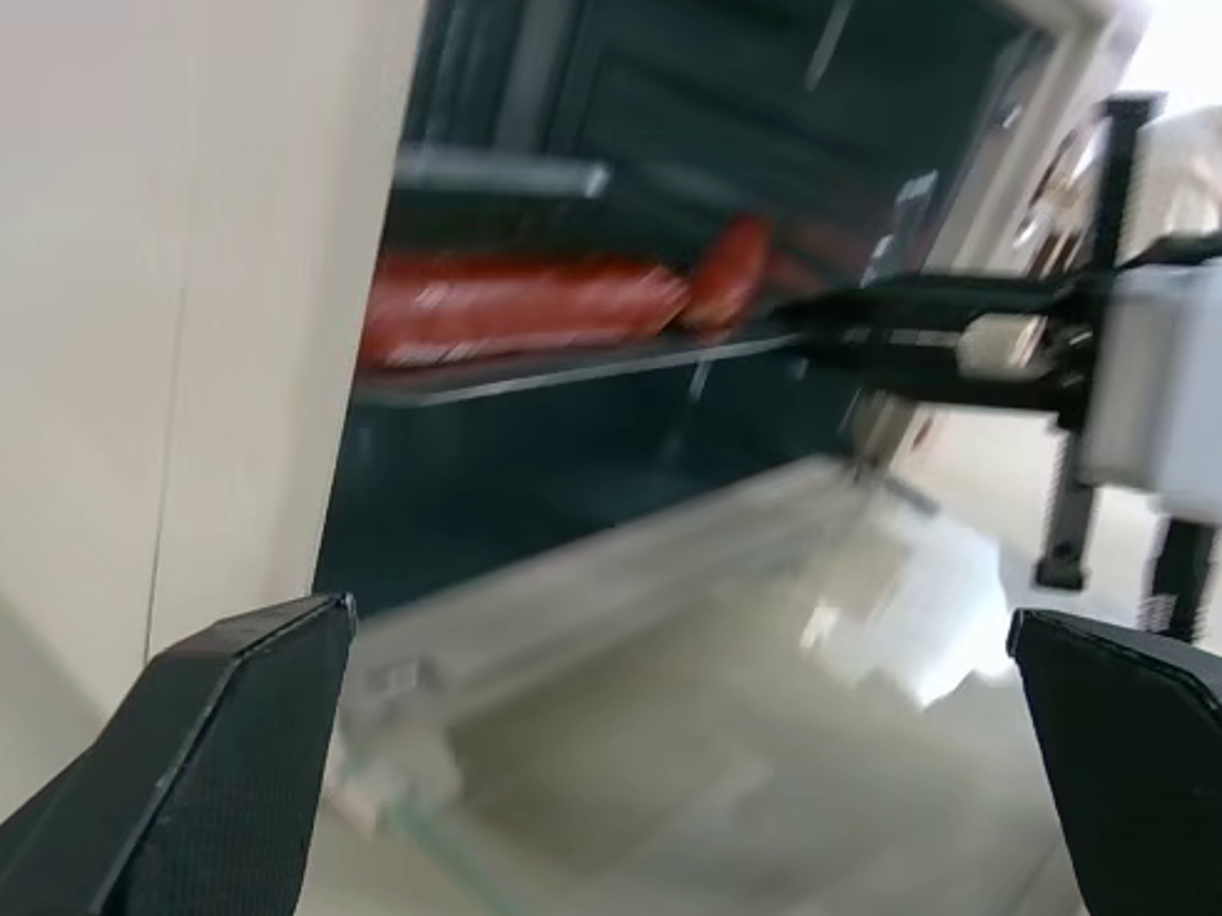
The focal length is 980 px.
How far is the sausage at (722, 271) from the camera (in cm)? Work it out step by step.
Actual span ≈ 1.8 cm
Edges: (701, 262), (760, 288)
Span in pixels = √((760 − 701)² + (288 − 262)²) = 64 px
Distance from the camera = focal length × actual span ÷ span in pixels = 980 × 1.8 ÷ 64 = 27.6 cm
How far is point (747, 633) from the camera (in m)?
0.30
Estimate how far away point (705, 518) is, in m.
0.31
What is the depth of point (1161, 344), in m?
0.17
